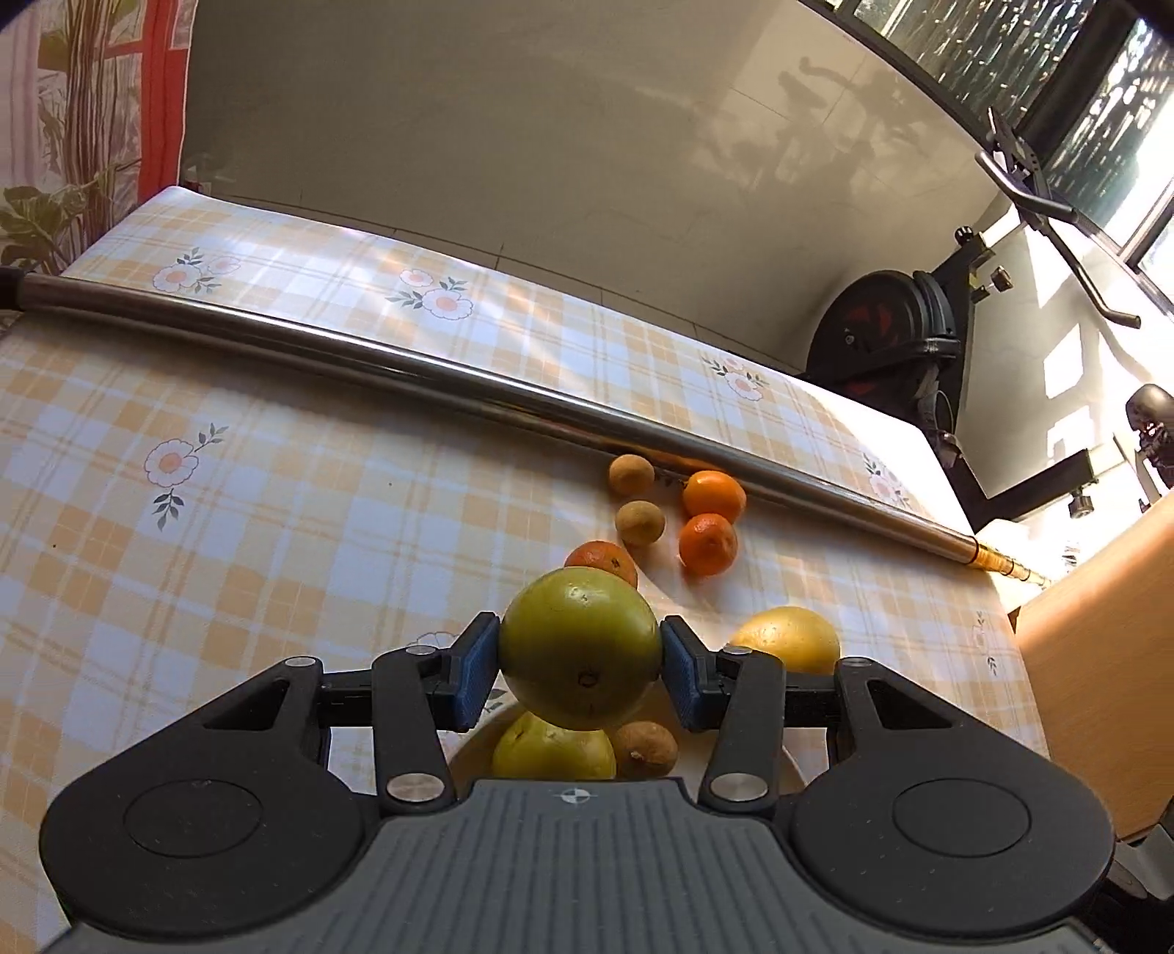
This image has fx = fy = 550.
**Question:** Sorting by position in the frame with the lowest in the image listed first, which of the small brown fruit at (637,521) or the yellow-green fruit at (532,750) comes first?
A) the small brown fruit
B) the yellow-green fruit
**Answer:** B

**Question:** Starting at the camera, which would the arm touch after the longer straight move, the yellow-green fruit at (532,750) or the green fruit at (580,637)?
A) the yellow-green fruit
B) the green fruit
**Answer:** A

